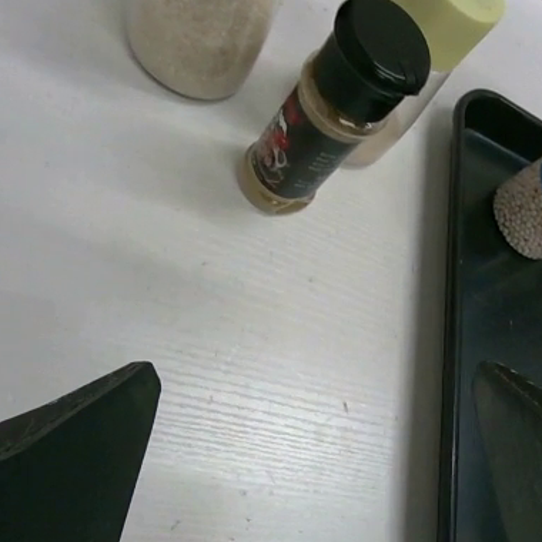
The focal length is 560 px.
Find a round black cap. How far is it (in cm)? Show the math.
Pixel: (371, 63)
Edges: (347, 116), (400, 9)
Apparent span = sqrt((400 - 347)^2 + (116 - 9)^2) = 119 px
Physical span: about 4.4 cm
Distance from the camera = focal length * physical span / apparent span = 560 * 4.4 / 119 = 20.7 cm
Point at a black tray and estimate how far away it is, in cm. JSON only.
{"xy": [519, 313], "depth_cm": 35.0}
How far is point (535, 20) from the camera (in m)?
0.486
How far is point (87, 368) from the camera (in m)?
0.214
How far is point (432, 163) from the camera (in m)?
0.354
